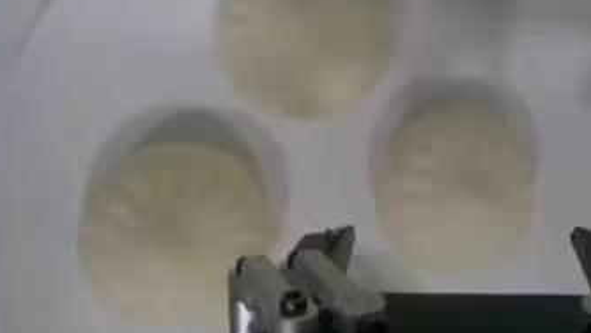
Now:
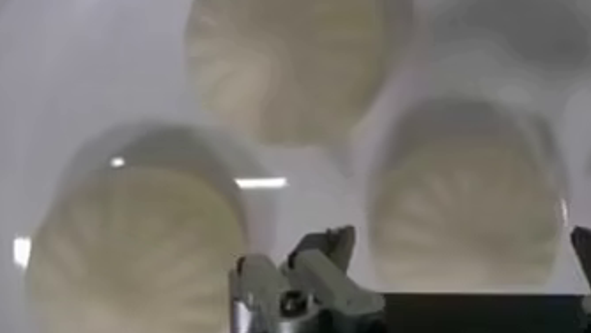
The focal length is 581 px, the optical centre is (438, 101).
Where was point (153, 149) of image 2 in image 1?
[182, 128]
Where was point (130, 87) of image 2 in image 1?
[162, 73]
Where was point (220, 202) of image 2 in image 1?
[244, 170]
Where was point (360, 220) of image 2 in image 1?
[364, 184]
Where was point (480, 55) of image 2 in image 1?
[461, 40]
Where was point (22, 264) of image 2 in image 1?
[66, 233]
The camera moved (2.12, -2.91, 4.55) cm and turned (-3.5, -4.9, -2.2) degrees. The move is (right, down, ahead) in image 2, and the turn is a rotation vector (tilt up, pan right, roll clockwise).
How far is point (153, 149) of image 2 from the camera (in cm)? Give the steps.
In image 1: (182, 128)
Lens distortion: small
Without the rotation = (182, 128) rotated by (3.5, 4.9, 2.2) degrees = (239, 84)
Disparity in x = 239 - 153 = 86 px
Pixels from centre = 239 - 438 = -199 px
Depth = (focal length * move right - pixels from centre * move ahead) / disparity = (581 * 2.12 - (-199) * 4.55) / 86 = (1231.72 - (-905.45)) / 86 = 2137.17 / 86 = 24.9 cm
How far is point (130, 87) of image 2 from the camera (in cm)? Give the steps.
In image 1: (162, 73)
Lens distortion: small
Without the rotation = (162, 73) rotated by (3.5, 4.9, 2.2) degrees = (221, 30)
Disparity in x = 221 - 130 = 91 px
Pixels from centre = 221 - 438 = -217 px
Depth = (focal length * move right - pixels from centre * move ahead) / disparity = (581 * 2.12 - (-217) * 4.55) / 91 = (1231.72 - (-987.35)) / 91 = 2219.07 / 91 = 24.4 cm
